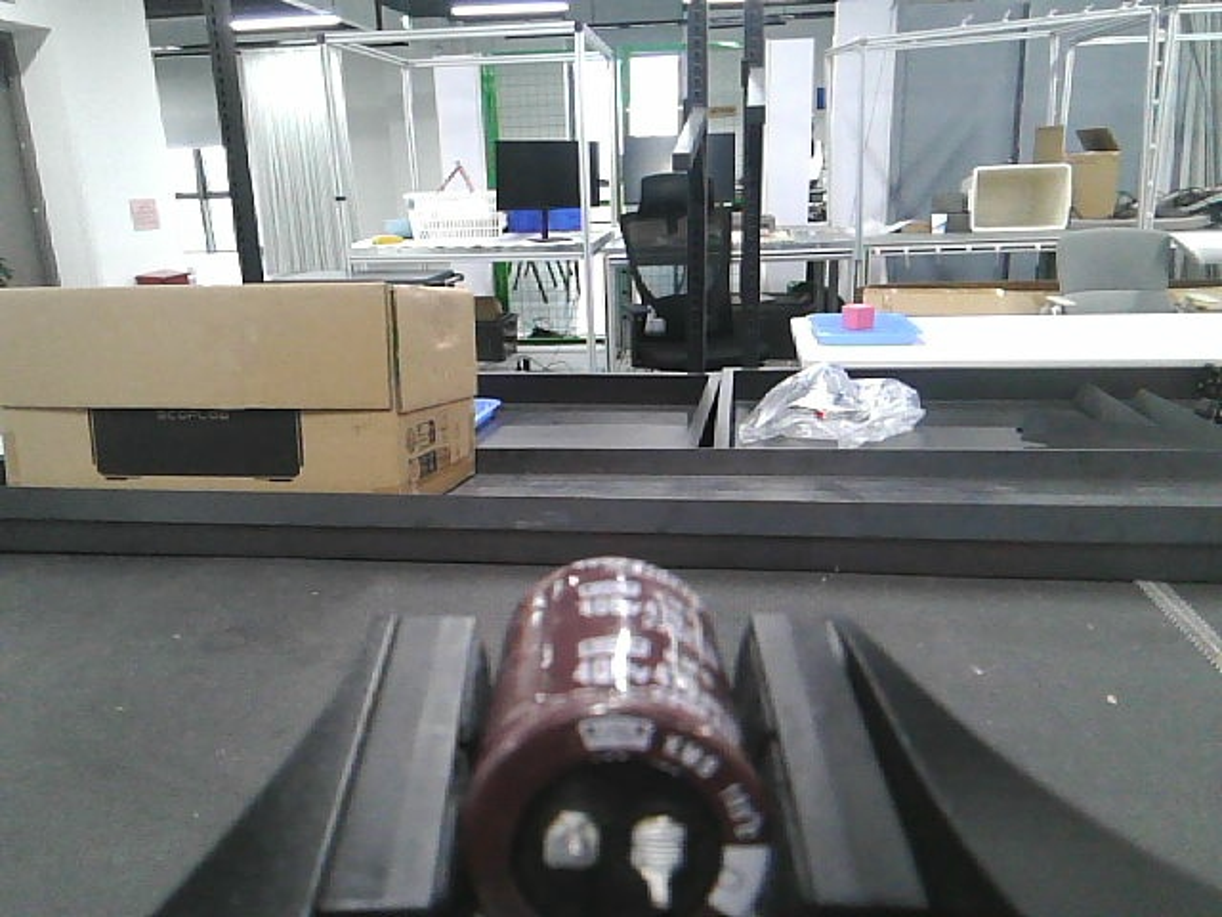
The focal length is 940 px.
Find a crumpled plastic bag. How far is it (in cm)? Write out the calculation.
Pixel: (831, 405)
Edge pixels: (757, 405), (921, 405)
Apparent size = 921 - 757 = 164 px
Actual size ≈ 25.1 cm
Depth = focal length · actual size / apparent size = 940 · 25.1 / 164 = 143.9 cm
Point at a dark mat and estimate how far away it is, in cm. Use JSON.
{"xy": [191, 688], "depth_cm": 75.5}
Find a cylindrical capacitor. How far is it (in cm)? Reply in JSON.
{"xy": [613, 728], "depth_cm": 8.8}
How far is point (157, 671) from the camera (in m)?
0.78
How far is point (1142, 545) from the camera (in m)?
0.85
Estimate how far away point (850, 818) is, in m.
0.08
